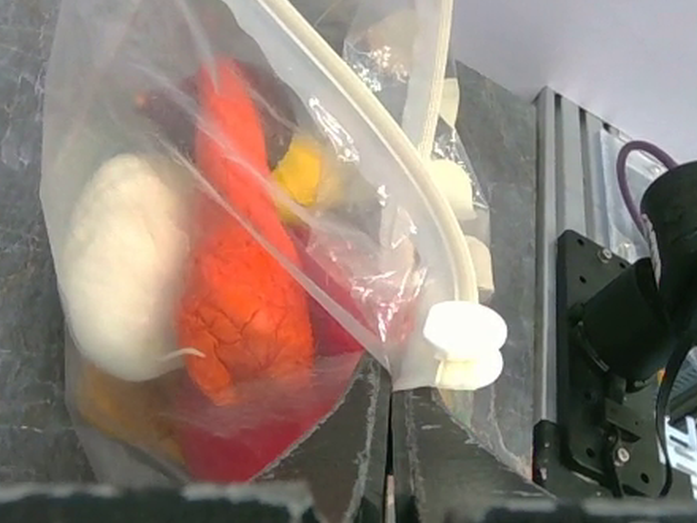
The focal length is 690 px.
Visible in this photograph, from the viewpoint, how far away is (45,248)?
0.316m

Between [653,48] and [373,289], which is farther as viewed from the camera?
[653,48]

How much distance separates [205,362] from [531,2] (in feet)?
1.756

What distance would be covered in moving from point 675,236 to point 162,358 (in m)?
0.272

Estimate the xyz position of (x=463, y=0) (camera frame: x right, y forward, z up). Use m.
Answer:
(0.104, 0.615, 0.234)

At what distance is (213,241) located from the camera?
0.592 ft

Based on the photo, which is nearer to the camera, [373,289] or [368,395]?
[368,395]

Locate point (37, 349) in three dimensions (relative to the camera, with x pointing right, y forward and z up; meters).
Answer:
(-0.125, 0.286, -0.036)

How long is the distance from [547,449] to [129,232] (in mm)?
277

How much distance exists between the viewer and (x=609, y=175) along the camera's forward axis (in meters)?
0.603

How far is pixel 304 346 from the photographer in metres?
0.169

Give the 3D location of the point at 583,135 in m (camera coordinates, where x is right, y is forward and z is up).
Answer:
(0.221, 0.628, 0.118)

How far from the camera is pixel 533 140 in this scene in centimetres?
58.2

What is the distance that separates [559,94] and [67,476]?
0.559m

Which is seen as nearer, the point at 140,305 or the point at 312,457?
the point at 312,457

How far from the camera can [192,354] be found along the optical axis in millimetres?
181

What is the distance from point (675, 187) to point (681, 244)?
0.130ft

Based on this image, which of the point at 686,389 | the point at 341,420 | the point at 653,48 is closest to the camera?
the point at 341,420

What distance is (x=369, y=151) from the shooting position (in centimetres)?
14.0

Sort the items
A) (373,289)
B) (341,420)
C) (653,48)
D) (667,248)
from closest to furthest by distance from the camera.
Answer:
1. (341,420)
2. (373,289)
3. (667,248)
4. (653,48)

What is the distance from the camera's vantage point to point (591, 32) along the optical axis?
611 millimetres

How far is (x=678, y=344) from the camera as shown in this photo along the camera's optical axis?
1.232 feet

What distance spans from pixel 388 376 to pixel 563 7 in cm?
56.6
